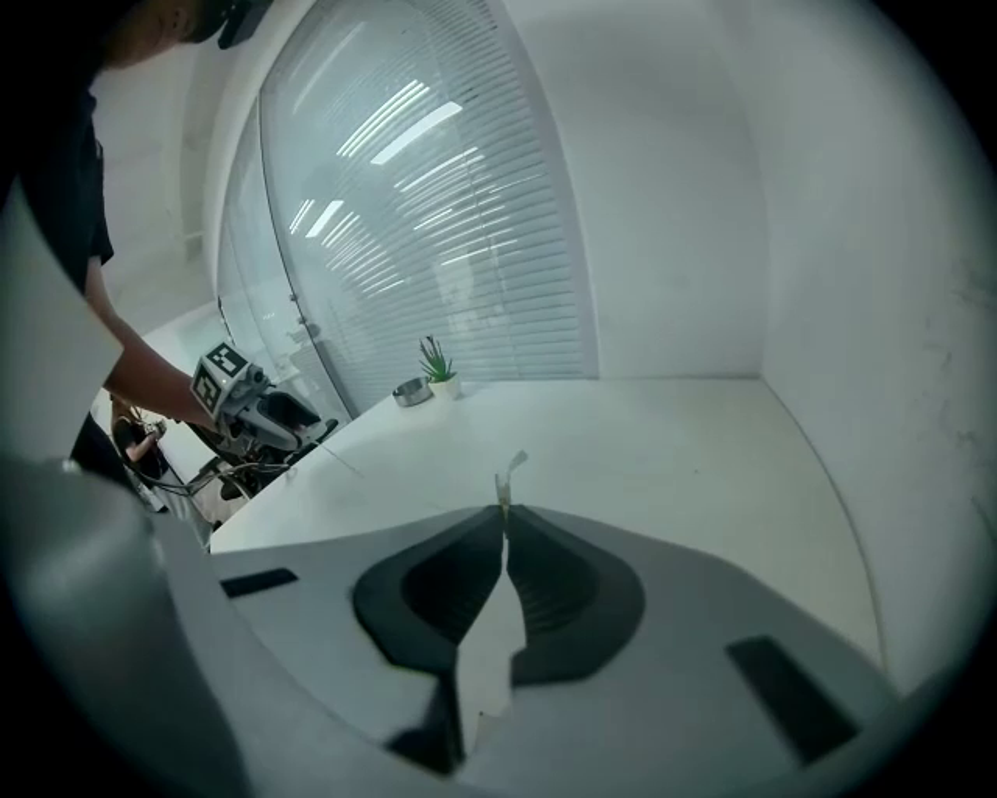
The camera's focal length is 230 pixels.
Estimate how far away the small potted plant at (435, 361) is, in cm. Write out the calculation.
Real size ≈ 13.0 cm
Edges: (426, 339), (450, 398)
Size in pixels = sqrt((450 - 426)^2 + (398 - 339)^2) = 64 px
Depth = focal length * real size / size in pixels = 230 * 13.0 / 64 = 46.7 cm
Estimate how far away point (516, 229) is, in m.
0.368
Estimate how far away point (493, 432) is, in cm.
34.6
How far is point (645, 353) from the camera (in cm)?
35.0
